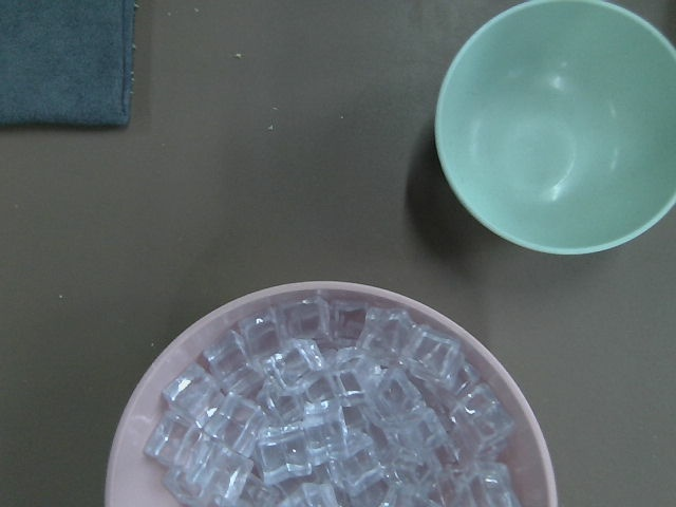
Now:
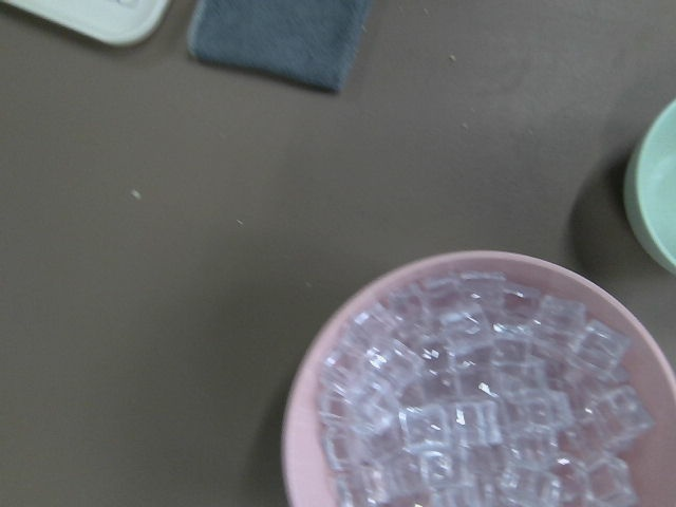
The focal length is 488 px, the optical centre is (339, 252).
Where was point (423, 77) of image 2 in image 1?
[213, 86]
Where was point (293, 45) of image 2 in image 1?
[57, 87]
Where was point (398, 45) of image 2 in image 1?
[177, 57]
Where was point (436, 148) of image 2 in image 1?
[247, 160]
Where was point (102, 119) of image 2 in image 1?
out of view
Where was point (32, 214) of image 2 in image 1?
out of view
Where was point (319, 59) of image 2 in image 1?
[90, 96]
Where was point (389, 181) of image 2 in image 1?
[206, 209]
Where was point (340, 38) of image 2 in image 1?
[107, 66]
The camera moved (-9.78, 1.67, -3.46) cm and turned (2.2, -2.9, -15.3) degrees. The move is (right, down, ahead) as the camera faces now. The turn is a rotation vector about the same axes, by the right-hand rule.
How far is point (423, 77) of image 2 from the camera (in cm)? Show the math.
Match in image 1: (213, 86)
Lens distortion: small
Without the rotation = (213, 86) rotated by (-2.2, 2.9, 15.3) degrees = (285, 85)
Shift in x = 285 - 423 = -138 px
Pixels from centre = 285 - 339 = -54 px
Depth = (focal length × move right - pixels from centre × move ahead) / shift = (488 × (-9.78) - (-54) × (-3.46)) / (-138) = (-4772.64 - 186.84) / (-138) = -4959.48 / (-138) = 35.9 cm
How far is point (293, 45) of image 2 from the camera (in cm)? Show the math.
Match in image 1: (57, 87)
Lens distortion: small
Without the rotation = (57, 87) rotated by (-2.2, 2.9, 15.3) degrees = (141, 49)
Shift in x = 141 - 293 = -152 px
Pixels from centre = 141 - 339 = -198 px
Depth = (focal length × move right - pixels from centre × move ahead) / shift = (488 × (-9.78) - (-198) × (-3.46)) / (-152) = (-4772.64 - 685.08) / (-152) = -5457.72 / (-152) = 35.9 cm
